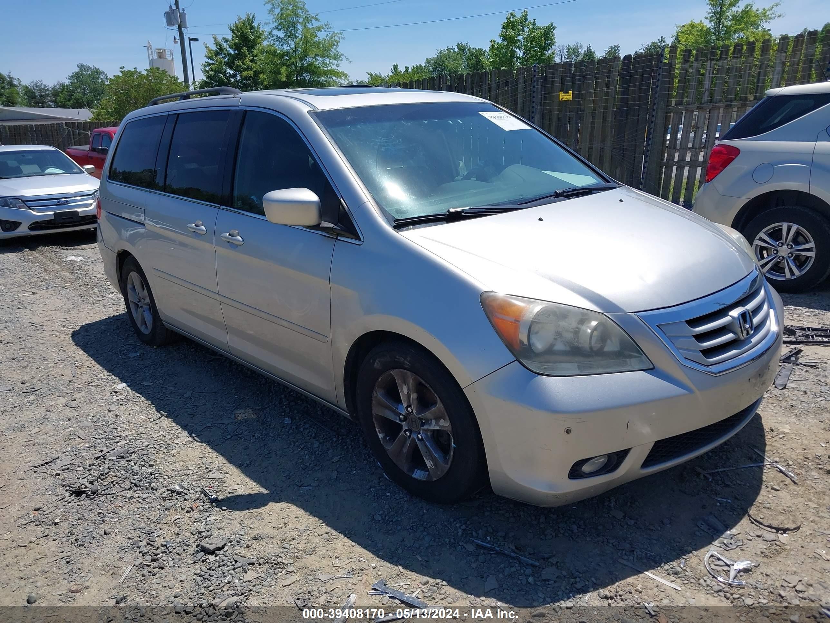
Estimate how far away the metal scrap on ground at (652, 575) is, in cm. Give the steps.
Edge pixels: (618, 559), (681, 590)
Real size ≈ 27.9 cm
Size in pixels = √((681 - 618)² + (590 - 559)²) = 70 px
Focal length ≈ 630 px
Distance from the camera = focal length × real size / size in pixels = 630 × 27.9 / 70 = 251.1 cm
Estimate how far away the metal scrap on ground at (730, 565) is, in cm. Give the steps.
Edge pixels: (706, 553), (753, 567)
Real size ≈ 19.5 cm
Size in pixels = √((753 - 706)² + (567 - 553)²) = 49 px
Distance from the camera = focal length × real size / size in pixels = 630 × 19.5 / 49 = 250.7 cm
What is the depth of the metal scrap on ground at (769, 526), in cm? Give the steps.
Edge pixels: (746, 514), (799, 529)
Real size ≈ 23.9 cm
Size in pixels = √((799 - 746)² + (529 - 514)²) = 55 px
Distance from the camera = focal length × real size / size in pixels = 630 × 23.9 / 55 = 273.8 cm
